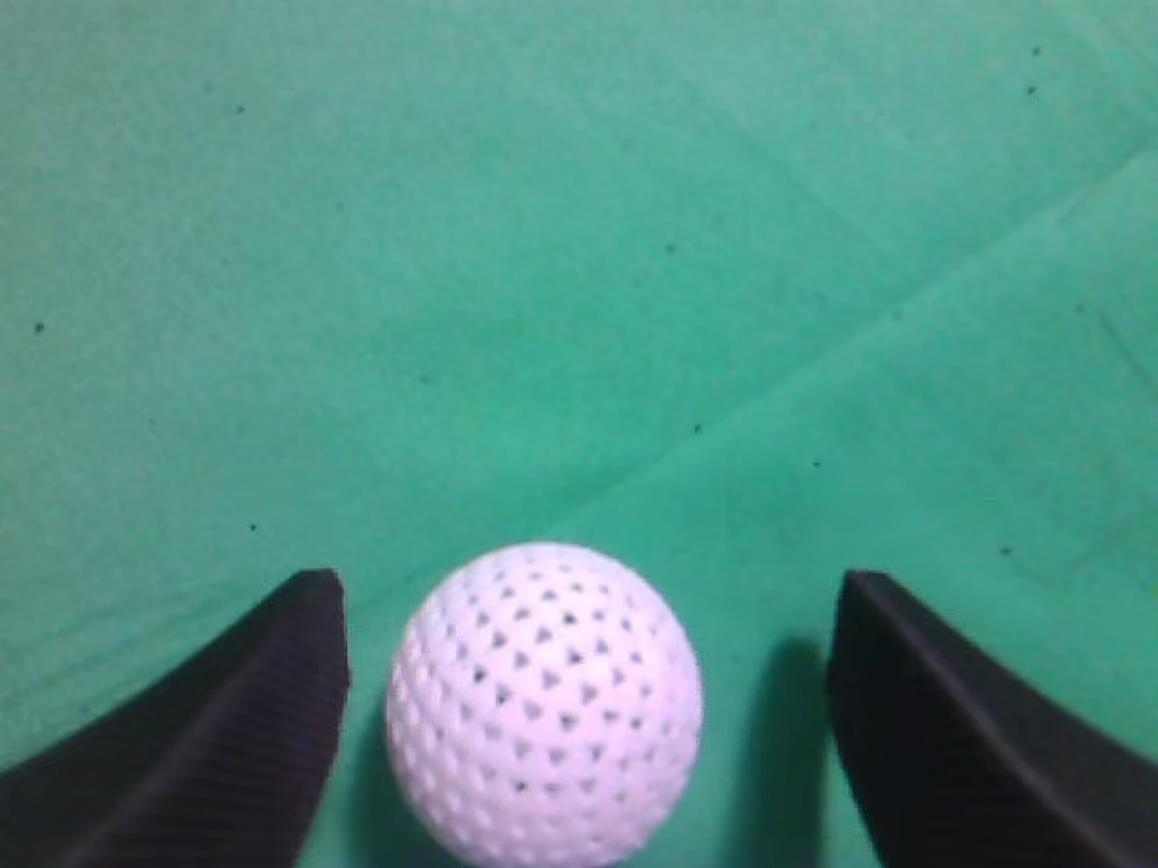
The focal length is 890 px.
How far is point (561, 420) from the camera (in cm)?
14.0
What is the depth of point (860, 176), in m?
0.14
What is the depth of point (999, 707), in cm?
8.4
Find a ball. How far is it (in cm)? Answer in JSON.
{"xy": [545, 697], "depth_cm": 9.9}
